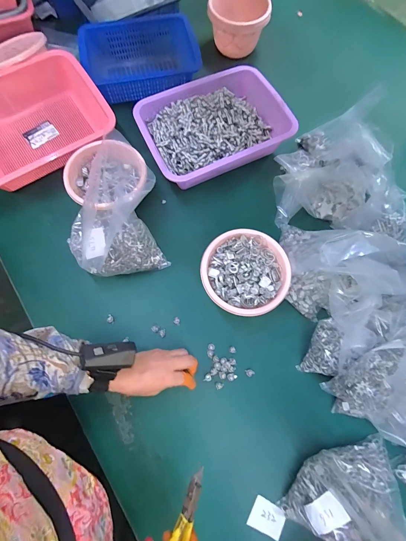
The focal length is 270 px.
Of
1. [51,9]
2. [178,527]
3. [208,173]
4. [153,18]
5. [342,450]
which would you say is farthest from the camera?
[51,9]

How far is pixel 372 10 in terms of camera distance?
787 millimetres

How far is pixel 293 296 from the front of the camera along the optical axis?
0.504 meters

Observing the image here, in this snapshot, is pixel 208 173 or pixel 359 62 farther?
pixel 359 62

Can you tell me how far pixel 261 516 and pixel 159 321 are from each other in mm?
357

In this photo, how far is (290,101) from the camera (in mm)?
834

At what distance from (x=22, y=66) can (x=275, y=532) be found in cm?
96.5

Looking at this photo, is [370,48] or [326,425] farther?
[370,48]

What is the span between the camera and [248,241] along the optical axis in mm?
481

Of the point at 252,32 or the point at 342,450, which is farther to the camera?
the point at 252,32

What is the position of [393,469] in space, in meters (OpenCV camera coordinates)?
(0.313, 0.328, 0.445)

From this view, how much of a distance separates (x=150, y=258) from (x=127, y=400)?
256 millimetres

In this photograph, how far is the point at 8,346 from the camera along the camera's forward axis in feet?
1.044

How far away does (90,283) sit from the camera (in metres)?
0.563

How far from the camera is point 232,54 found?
2.340ft

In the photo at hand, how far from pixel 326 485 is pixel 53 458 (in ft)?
1.265

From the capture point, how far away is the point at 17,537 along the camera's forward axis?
0.688 ft

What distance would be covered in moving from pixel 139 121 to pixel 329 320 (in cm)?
54.0

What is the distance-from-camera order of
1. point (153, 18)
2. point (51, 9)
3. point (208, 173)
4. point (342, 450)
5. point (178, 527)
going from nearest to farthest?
point (178, 527), point (342, 450), point (208, 173), point (153, 18), point (51, 9)

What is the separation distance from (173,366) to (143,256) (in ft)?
0.664

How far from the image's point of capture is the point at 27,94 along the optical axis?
0.595 m

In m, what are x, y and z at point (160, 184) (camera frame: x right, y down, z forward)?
(-0.092, -0.185, 0.582)

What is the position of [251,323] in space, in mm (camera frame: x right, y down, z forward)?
(91, 99, 510)
